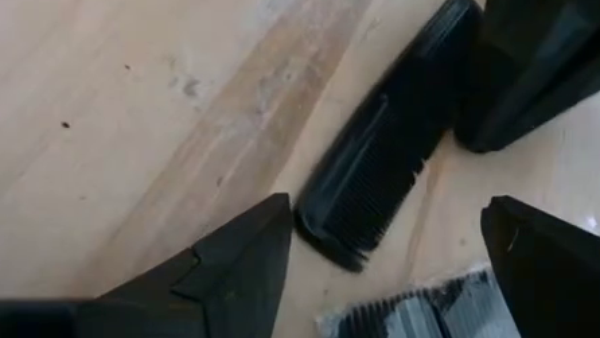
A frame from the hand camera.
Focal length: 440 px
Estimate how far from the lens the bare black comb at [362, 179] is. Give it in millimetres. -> The bare black comb at [362, 179] sits about 127 mm away.
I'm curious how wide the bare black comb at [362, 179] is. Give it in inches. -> 1.1 in wide.
